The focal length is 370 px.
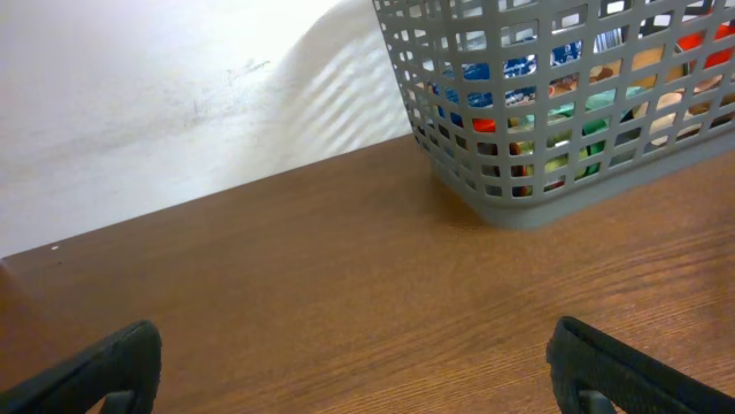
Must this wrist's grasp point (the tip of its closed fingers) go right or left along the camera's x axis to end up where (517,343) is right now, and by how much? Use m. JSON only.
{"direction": "right", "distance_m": 0.109}

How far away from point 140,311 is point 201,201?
238 mm

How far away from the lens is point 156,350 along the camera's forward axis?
0.259 feet

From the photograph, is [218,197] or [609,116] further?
[218,197]

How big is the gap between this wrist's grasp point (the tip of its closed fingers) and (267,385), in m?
0.236

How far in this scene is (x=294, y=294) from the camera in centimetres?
37.1

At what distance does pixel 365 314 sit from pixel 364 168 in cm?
28.3

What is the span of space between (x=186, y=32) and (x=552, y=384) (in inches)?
22.83

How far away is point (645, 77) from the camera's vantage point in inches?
11.51

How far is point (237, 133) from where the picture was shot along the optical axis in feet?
1.913

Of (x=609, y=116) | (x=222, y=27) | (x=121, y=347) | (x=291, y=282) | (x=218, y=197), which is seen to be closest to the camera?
(x=121, y=347)

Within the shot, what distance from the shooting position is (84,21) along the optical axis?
0.477 metres

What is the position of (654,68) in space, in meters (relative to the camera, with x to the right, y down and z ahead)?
(0.222, -0.108, 0.286)

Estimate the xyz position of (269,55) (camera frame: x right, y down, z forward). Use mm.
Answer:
(-143, -219, 535)

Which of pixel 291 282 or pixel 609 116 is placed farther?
pixel 291 282

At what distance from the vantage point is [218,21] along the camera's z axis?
502mm

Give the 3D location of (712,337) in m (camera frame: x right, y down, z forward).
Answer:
(0.225, 0.084, 0.241)

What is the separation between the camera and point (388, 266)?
0.373 meters

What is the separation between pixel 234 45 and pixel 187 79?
0.279 ft

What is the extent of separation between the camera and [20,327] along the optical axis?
436mm

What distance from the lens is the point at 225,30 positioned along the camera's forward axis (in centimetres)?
50.9

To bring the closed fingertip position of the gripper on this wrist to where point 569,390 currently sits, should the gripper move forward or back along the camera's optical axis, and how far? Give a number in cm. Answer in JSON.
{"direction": "back", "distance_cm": 2.0}

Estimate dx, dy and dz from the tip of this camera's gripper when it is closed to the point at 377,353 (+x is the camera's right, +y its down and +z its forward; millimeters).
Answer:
(8, 80, 197)

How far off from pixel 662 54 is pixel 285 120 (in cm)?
46.8

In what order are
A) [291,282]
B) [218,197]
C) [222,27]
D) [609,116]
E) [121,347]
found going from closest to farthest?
[121,347] < [609,116] < [291,282] < [222,27] < [218,197]

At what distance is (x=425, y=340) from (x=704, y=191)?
1.010 ft

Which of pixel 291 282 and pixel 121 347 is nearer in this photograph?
pixel 121 347
